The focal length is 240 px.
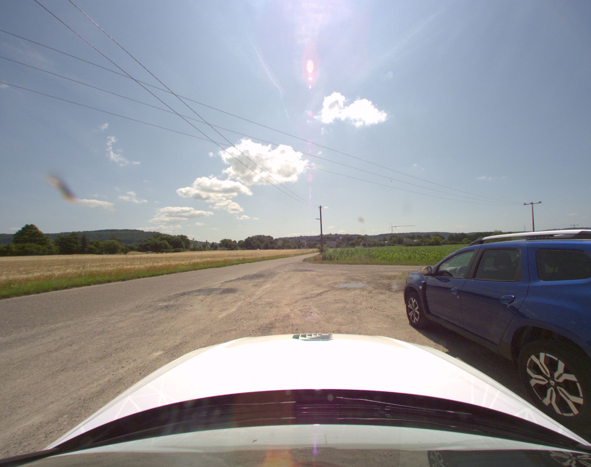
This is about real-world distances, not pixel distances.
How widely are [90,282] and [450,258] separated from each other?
1299cm

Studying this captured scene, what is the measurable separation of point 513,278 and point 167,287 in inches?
418

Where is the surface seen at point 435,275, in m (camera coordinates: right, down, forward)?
(2.42, 0.72, 4.06)

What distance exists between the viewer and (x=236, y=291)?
8.88 m

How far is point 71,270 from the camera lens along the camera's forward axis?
12.0 metres

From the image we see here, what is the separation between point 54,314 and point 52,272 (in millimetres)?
7055

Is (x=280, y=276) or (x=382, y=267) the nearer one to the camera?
(x=280, y=276)

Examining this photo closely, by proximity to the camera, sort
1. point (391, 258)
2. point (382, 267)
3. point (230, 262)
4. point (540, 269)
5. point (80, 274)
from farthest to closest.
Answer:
point (230, 262) > point (391, 258) > point (382, 267) > point (80, 274) > point (540, 269)

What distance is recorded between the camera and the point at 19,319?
18.6 feet

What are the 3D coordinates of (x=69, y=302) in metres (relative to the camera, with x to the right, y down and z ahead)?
(-6.45, 1.95, 7.33)

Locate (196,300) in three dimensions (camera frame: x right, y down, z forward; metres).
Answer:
(-2.93, 1.98, 7.47)

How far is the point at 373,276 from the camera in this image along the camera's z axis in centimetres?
1169

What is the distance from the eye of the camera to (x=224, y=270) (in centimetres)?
1644

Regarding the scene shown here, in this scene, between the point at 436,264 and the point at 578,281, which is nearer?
the point at 578,281

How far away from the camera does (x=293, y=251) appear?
59.1 m

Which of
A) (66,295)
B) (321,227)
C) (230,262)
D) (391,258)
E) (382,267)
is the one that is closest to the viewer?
(66,295)

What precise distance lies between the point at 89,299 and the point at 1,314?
1.73 meters

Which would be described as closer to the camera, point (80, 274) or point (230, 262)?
point (80, 274)

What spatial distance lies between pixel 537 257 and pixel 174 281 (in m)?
12.3

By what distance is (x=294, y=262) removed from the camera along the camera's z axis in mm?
24750

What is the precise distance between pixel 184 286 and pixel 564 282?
34.9 feet

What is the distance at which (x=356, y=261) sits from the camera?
1930 cm

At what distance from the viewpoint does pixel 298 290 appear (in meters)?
8.68
